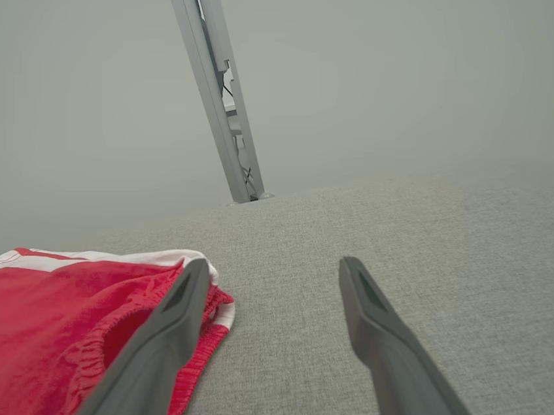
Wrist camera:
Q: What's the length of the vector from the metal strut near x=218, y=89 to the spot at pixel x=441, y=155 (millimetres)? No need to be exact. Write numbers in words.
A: four hundred seventy-three millimetres
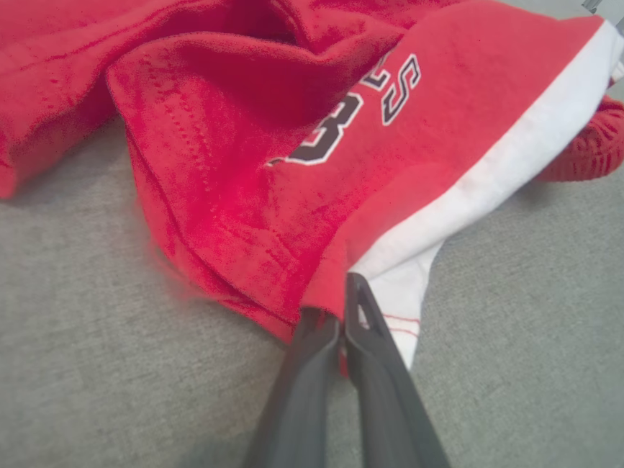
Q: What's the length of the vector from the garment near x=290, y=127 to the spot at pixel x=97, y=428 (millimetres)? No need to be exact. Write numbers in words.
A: one hundred eleven millimetres
